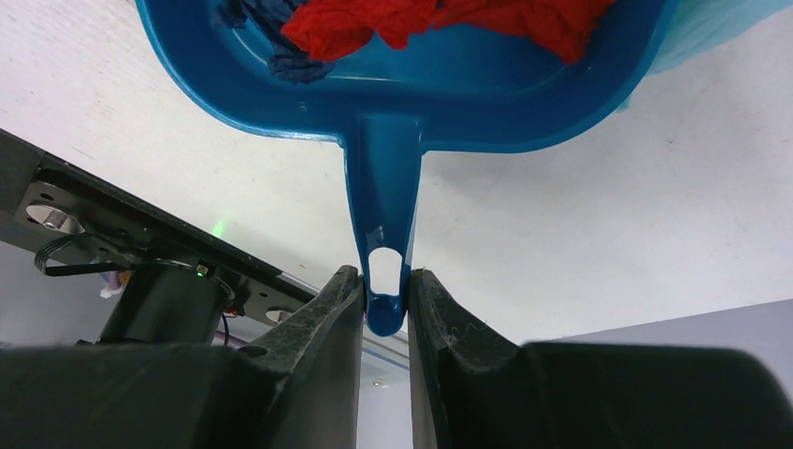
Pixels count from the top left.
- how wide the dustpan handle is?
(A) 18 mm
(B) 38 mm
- A
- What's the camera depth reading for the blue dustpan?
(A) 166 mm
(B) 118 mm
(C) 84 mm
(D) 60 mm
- B
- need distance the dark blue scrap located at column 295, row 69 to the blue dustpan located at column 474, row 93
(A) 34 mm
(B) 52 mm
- B
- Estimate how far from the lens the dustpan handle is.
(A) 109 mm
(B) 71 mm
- A
